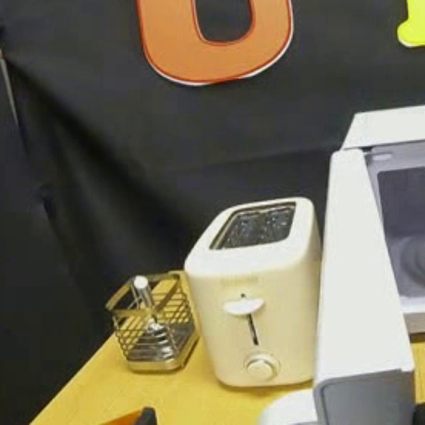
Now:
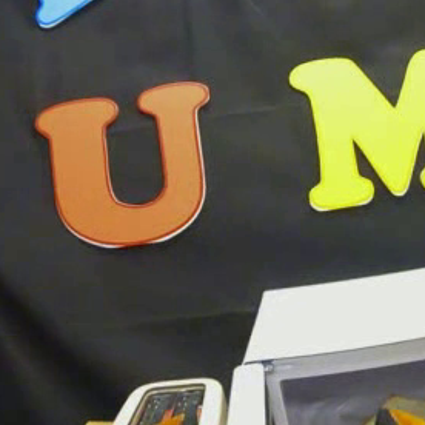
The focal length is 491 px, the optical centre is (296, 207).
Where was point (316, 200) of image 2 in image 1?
[404, 36]
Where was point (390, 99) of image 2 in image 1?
out of view
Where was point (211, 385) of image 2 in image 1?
[302, 203]
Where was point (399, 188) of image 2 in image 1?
out of view
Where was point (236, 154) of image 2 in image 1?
out of view
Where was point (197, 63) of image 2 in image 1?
out of view
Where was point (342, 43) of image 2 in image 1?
out of view
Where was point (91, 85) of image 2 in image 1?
out of view
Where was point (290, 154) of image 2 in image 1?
out of view
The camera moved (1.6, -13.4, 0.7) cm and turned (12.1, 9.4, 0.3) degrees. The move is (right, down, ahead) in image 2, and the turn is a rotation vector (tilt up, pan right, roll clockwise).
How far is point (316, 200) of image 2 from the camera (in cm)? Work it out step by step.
In image 1: (404, 36)
Lens distortion: too large to triangulate
Depth: about 85.3 cm
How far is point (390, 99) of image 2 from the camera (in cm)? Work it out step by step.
In image 1: out of view, so can't triangulate
Depth: about 86.4 cm
